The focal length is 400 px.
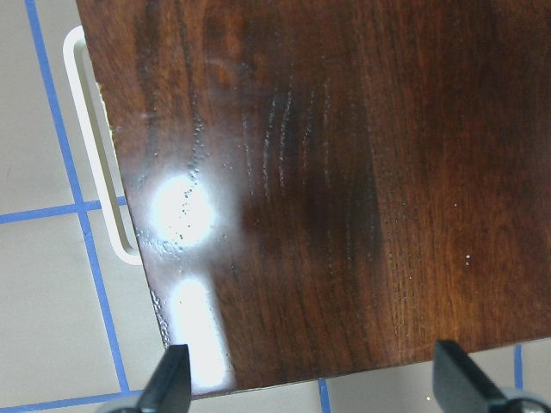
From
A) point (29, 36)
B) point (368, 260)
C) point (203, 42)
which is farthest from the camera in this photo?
point (29, 36)

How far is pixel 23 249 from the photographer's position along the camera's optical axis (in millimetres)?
460

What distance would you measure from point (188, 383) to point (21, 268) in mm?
417

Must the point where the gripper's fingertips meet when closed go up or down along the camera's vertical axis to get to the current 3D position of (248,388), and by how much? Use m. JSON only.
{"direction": "down", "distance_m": 0.060}

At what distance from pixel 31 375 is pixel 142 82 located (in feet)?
1.45

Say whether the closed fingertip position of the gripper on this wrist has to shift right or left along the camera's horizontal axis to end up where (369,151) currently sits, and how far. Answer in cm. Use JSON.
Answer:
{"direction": "right", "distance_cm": 4.2}

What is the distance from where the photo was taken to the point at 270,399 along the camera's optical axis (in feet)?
1.61

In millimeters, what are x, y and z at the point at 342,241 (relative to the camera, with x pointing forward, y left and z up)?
(244, -39, -20)

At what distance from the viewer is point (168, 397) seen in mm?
118

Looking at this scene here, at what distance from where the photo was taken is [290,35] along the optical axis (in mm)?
223

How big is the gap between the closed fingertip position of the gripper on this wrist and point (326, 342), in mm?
101

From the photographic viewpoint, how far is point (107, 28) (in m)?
0.22

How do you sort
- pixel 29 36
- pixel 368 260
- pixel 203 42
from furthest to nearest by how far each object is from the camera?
1. pixel 29 36
2. pixel 368 260
3. pixel 203 42

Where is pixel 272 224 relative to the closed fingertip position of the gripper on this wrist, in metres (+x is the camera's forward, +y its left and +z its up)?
(0.082, 0.016, 0.048)

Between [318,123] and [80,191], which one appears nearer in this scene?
[318,123]

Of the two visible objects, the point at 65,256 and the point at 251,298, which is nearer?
the point at 251,298

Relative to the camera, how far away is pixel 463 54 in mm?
226

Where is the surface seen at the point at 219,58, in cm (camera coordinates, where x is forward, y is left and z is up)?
(22.5, 3.3, 8.5)

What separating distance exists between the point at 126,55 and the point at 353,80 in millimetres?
129

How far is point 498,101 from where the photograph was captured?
230mm

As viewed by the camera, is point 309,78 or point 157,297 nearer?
point 309,78

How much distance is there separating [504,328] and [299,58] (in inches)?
8.28

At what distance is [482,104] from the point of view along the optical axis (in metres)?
0.23

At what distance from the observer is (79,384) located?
0.49 m

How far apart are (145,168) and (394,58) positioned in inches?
6.17

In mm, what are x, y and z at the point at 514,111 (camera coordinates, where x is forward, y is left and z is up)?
(231, -137, 56)

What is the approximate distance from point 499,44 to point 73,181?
16.60 inches
